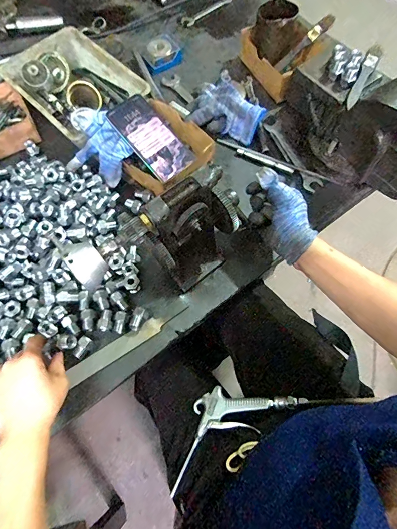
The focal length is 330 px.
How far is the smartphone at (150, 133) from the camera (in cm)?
56.2
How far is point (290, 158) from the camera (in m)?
0.601
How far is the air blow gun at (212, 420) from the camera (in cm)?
53.6
